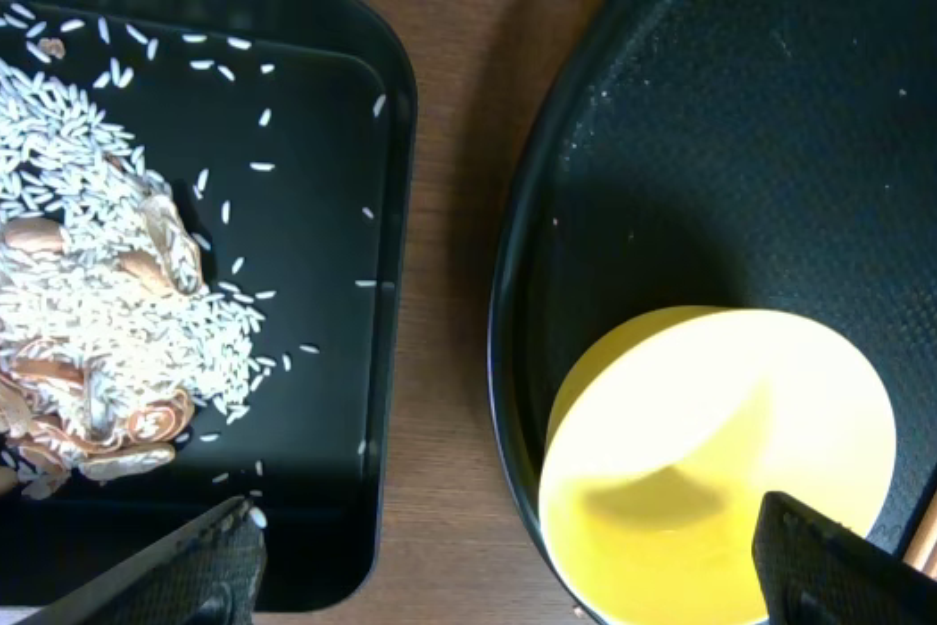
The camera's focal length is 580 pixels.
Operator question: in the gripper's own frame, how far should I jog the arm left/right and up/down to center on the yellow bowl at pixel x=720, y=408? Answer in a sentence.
The sideways and vertical offset from the gripper's axis to the yellow bowl at pixel x=720, y=408 is 80 mm to the right and 54 mm down.

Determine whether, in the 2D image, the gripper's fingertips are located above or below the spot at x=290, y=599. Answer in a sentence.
The gripper's fingertips appear above the spot at x=290, y=599 in the 2D image.

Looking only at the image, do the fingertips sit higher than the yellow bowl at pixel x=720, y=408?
No.

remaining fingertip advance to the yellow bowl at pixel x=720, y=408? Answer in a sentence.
Only counting the approach direction, the yellow bowl is forward of the fingertip plane by 114 mm.

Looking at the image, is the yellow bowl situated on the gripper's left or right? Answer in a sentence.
Relative to my fingers, the yellow bowl is on my right.

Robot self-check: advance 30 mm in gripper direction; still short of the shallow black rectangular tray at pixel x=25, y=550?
yes

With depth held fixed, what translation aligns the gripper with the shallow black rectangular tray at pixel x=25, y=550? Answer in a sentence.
Lining up the fingers on the shallow black rectangular tray at pixel x=25, y=550 means moving them 164 mm to the left and 83 mm down.

